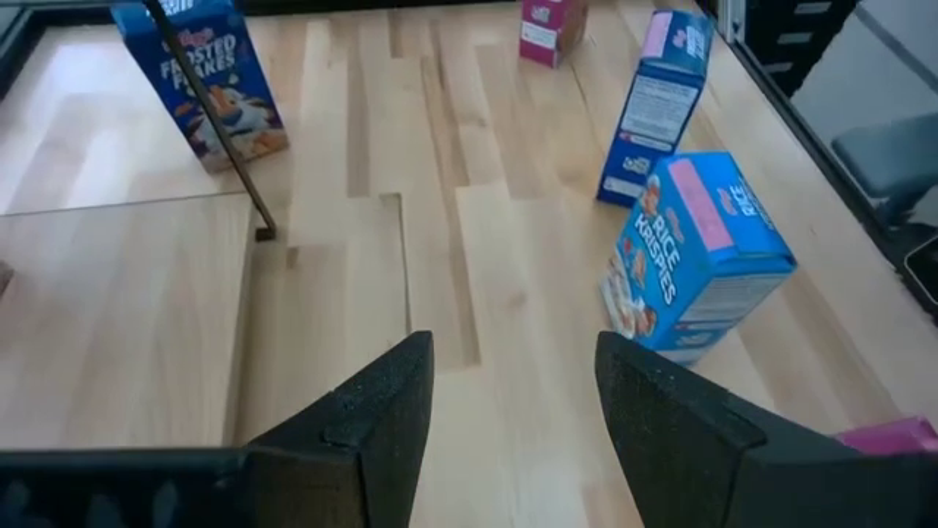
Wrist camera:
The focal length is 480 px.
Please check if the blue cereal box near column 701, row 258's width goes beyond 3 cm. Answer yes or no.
yes
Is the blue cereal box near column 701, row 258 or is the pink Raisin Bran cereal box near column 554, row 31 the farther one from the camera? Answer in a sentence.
Of the blue cereal box near column 701, row 258 and the pink Raisin Bran cereal box near column 554, row 31, the one with the larger depth is the pink Raisin Bran cereal box.
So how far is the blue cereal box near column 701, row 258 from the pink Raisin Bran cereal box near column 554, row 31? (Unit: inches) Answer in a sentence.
The vector from the blue cereal box near column 701, row 258 to the pink Raisin Bran cereal box near column 554, row 31 has a length of 12.8 in.
